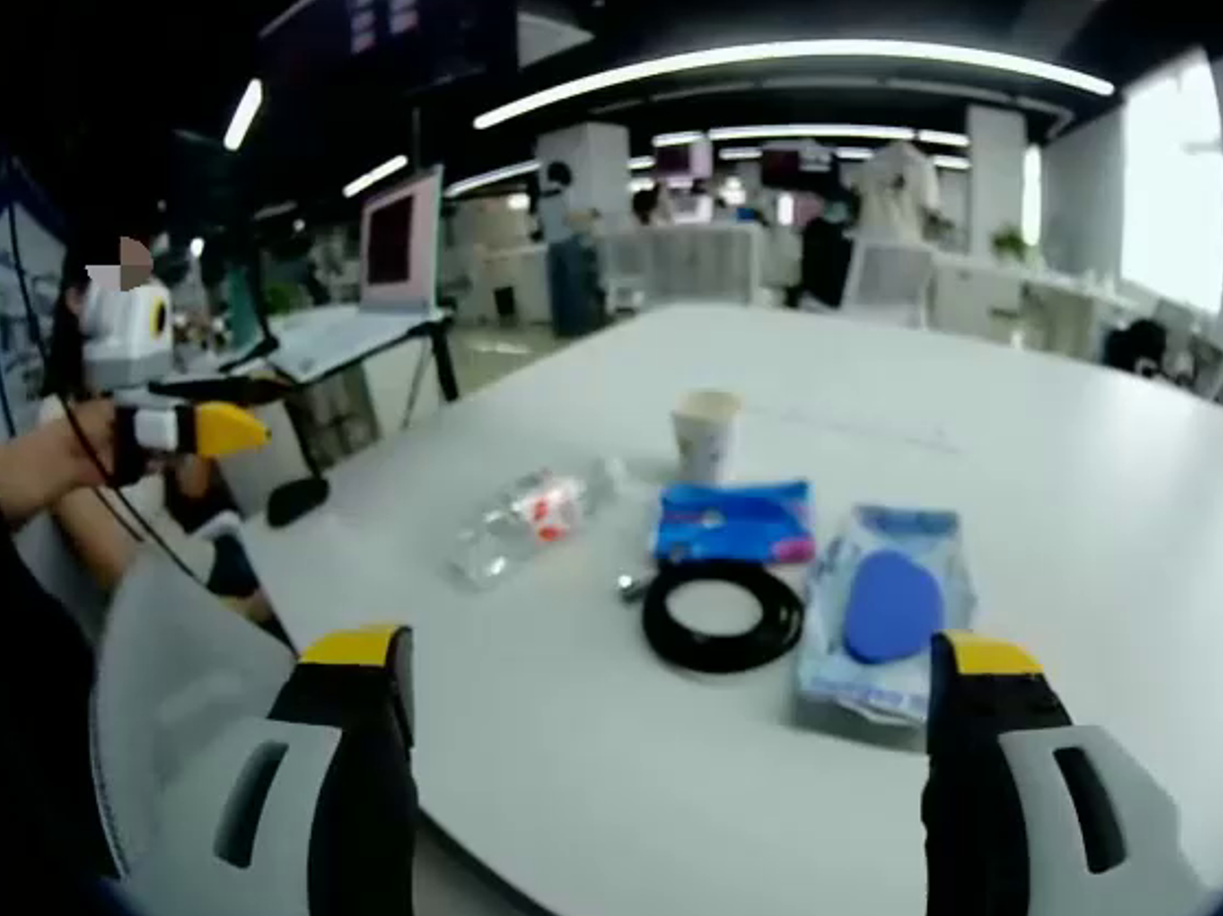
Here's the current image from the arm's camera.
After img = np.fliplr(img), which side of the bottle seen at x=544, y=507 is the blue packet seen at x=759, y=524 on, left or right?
left
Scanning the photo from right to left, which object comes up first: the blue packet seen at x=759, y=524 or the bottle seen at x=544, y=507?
the blue packet
